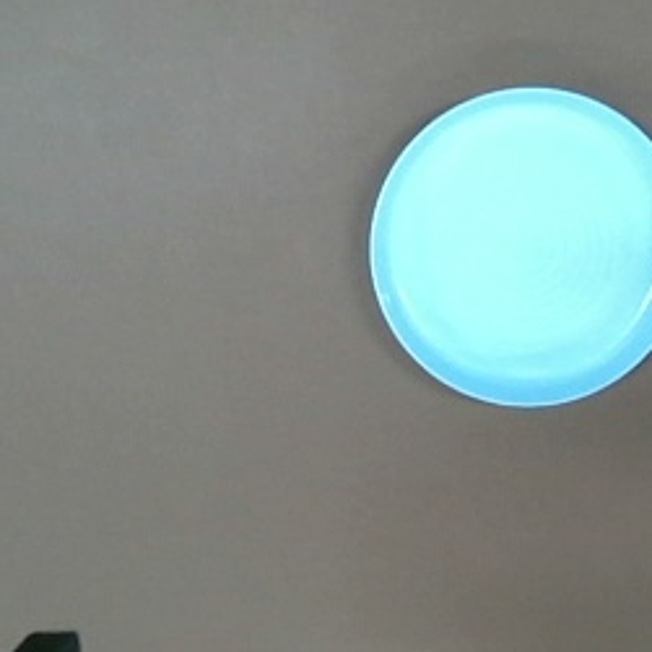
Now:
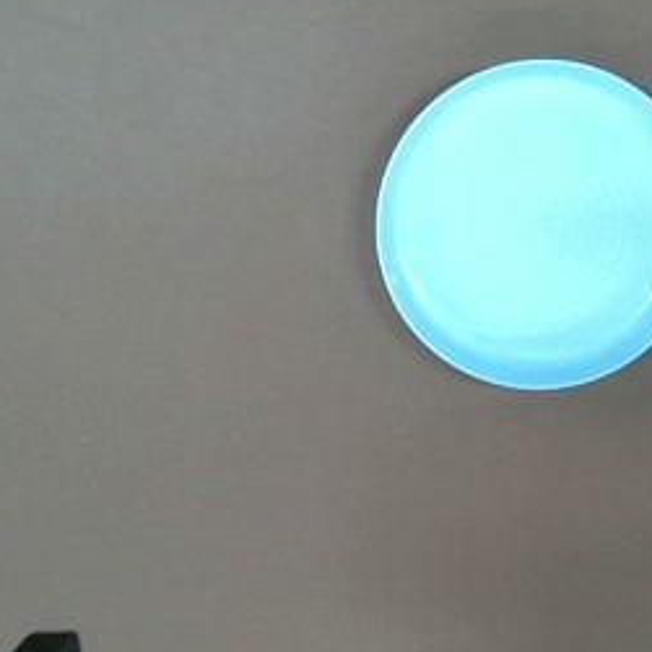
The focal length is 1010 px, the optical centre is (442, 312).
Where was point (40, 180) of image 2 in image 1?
[46, 207]
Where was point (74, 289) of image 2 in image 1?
[78, 313]
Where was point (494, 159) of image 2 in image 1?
[484, 184]
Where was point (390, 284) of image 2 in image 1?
[385, 305]
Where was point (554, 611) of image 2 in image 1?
[548, 626]
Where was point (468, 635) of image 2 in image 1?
[464, 650]
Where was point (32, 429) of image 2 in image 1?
[36, 450]
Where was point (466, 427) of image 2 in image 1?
[459, 444]
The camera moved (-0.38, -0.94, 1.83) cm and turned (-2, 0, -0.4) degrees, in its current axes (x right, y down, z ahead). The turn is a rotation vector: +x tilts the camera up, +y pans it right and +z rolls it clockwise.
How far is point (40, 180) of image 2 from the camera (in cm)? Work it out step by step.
Match in image 1: (46, 207)
Lens distortion: small
Without the rotation = (46, 207) rotated by (2, 0, 0.4) degrees = (45, 168)
Parallax in y = 168 − 180 = -12 px
Pixels from centre = 168 − 312 = -144 px
Depth = (focal length × move down − pixels from centre × move ahead) / parallax = (1010 × (-0.94) − (-144) × 1.83) / (-12) = (-949.4 − (-263.52)) / (-12) = -685.88 / (-12) = 57.2 cm
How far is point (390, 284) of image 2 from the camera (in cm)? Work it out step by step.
Match in image 1: (385, 305)
Lens distortion: small
Without the rotation = (385, 305) rotated by (2, 0, 0.4) degrees = (385, 269)
Parallax in y = 269 − 284 = -15 px
Pixels from centre = 269 − 312 = -43 px
Depth = (focal length × move down − pixels from centre × move ahead) / parallax = (1010 × (-0.94) − (-43) × 1.83) / (-15) = (-949.4 − (-78.69)) / (-15) = -870.71 / (-15) = 58.0 cm
